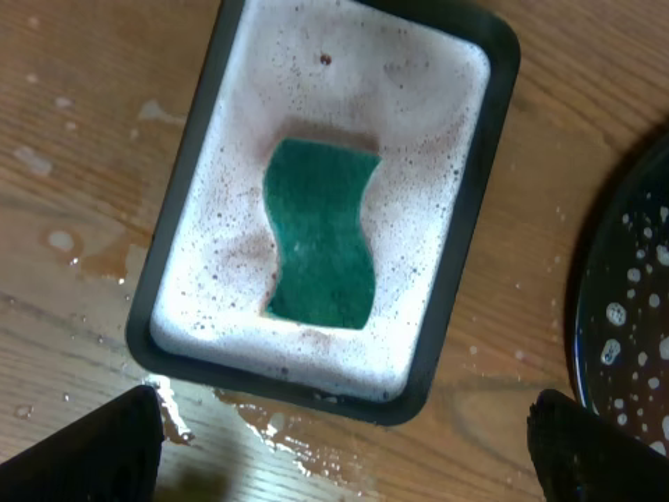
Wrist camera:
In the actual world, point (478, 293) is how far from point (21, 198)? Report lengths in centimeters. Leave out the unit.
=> 31.0
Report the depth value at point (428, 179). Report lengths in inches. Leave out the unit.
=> 12.2
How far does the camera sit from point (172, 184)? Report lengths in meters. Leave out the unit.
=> 0.278
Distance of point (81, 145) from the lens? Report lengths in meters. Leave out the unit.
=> 0.289
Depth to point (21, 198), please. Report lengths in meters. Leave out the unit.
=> 0.285
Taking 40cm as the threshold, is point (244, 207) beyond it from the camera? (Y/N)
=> N
